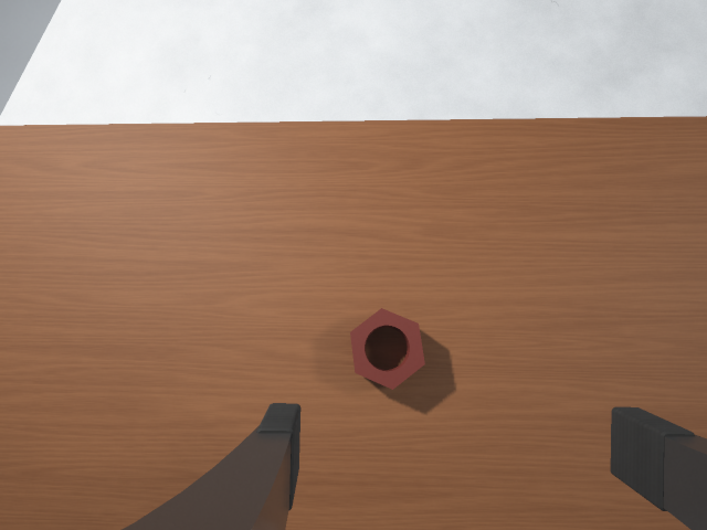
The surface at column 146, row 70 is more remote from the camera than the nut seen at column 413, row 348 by 7.0 cm.
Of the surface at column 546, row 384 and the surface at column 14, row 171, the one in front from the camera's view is the surface at column 546, row 384.
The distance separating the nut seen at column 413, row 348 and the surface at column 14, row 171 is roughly 29.4 cm.
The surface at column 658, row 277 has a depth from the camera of 24.6 cm.
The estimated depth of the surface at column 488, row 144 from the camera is 26.9 cm.
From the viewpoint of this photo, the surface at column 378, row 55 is 28.7 cm away.
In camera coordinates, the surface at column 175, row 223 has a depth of 26.9 cm.
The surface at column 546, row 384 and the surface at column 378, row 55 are 24.1 cm apart.
